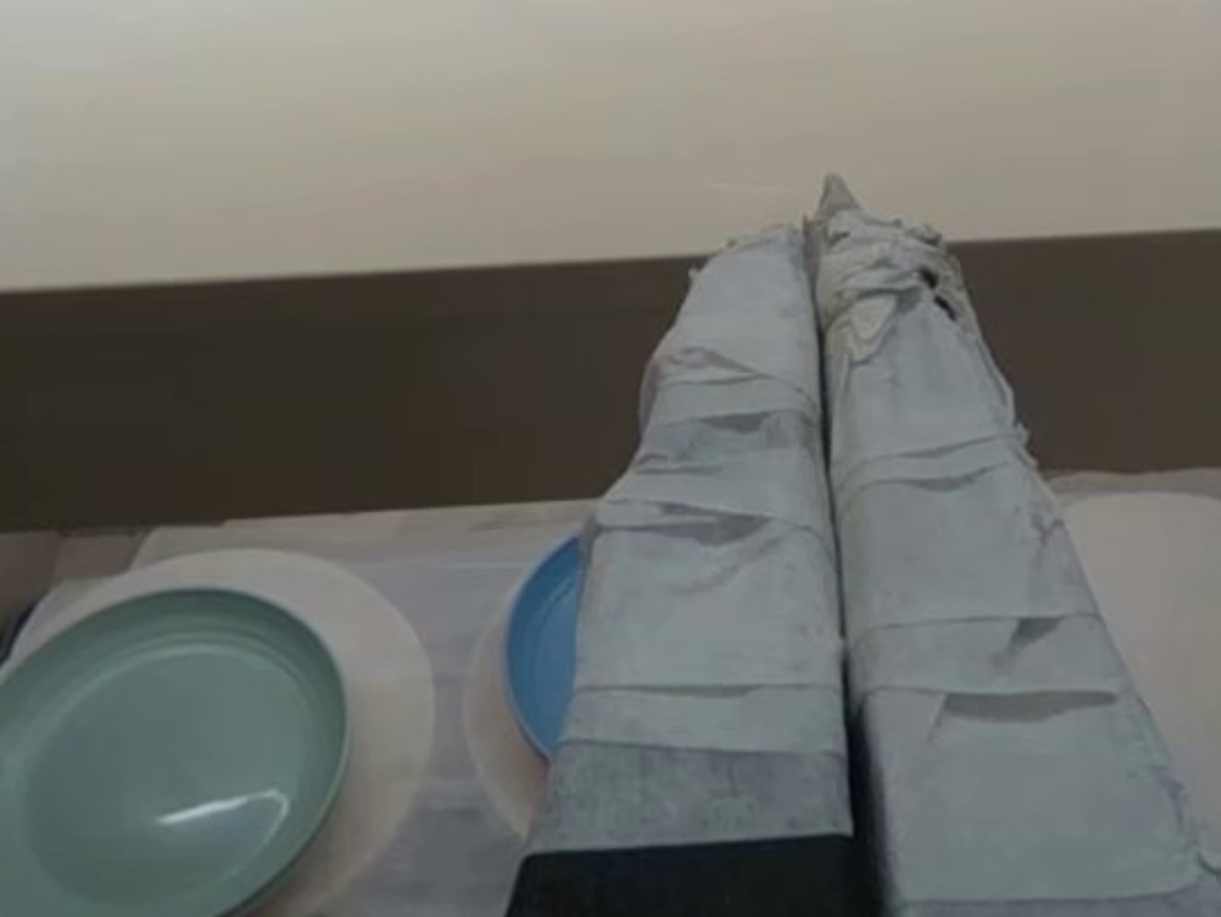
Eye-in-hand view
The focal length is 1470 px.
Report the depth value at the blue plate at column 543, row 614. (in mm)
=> ~767 millimeters
